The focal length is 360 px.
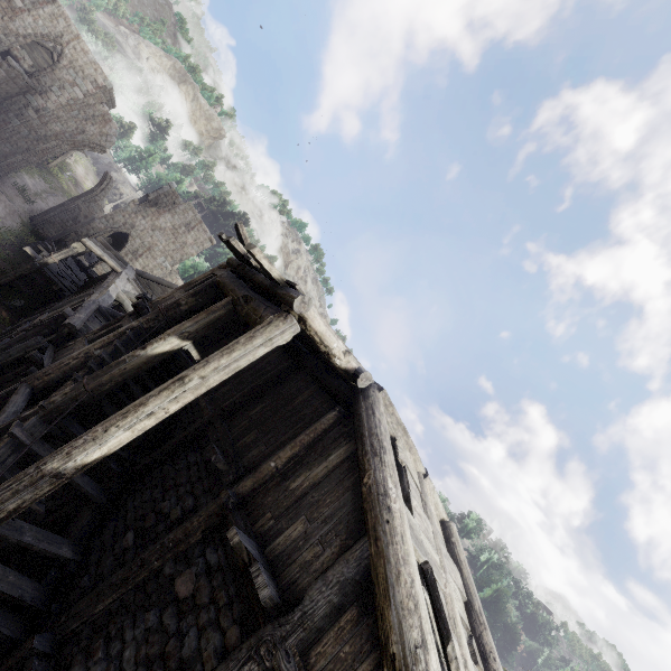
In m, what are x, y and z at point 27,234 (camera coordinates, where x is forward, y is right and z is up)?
(25.38, -21.57, 7.04)

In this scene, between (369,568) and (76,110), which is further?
(76,110)

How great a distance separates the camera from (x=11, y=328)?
15.5m

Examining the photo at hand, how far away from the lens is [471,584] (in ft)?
24.8

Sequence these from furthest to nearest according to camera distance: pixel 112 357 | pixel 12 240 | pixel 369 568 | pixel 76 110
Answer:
pixel 76 110
pixel 12 240
pixel 112 357
pixel 369 568

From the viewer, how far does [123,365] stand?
22.2 feet

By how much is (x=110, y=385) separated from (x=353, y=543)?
524 centimetres

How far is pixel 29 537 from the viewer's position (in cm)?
572

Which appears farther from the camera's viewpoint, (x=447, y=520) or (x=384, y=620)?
(x=447, y=520)

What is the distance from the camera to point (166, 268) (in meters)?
32.4

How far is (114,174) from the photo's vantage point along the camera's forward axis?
69919 mm

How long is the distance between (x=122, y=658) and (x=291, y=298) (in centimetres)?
512

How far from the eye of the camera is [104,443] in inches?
188

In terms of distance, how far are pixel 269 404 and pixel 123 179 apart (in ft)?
267

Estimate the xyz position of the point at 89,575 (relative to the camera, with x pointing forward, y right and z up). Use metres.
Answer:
(5.75, -3.96, -3.85)

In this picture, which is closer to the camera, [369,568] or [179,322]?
[369,568]

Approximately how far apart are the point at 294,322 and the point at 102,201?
103 ft

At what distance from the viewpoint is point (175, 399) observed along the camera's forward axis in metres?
5.10

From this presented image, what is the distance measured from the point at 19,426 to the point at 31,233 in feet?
92.6

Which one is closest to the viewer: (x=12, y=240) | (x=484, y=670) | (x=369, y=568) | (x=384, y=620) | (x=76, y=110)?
(x=384, y=620)

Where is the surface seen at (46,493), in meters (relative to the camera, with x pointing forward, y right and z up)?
(4.63, -3.73, -2.04)

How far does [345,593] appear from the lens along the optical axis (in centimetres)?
403

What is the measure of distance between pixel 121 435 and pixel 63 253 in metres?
19.5
